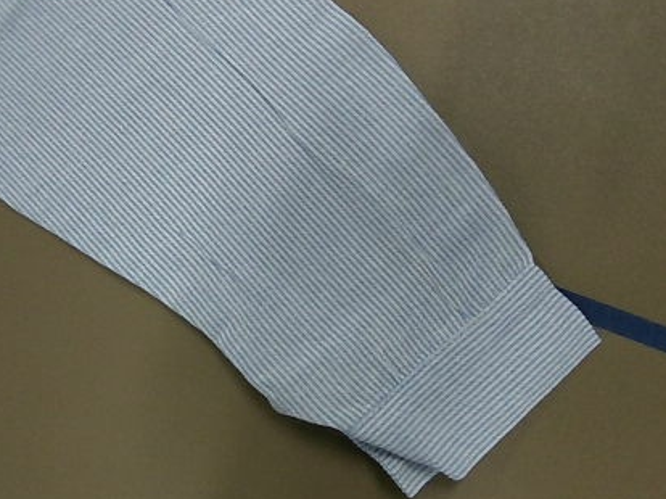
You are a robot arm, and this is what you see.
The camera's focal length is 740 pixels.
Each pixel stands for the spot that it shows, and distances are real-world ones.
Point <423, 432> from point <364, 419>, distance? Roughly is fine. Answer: Approximately 24 millimetres
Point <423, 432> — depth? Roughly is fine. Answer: Approximately 299 millimetres
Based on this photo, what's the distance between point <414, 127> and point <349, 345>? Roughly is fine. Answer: Approximately 97 millimetres
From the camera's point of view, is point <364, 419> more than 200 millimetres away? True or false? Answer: True
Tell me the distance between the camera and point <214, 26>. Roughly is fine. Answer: Approximately 333 millimetres
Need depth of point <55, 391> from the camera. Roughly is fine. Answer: Approximately 329 millimetres
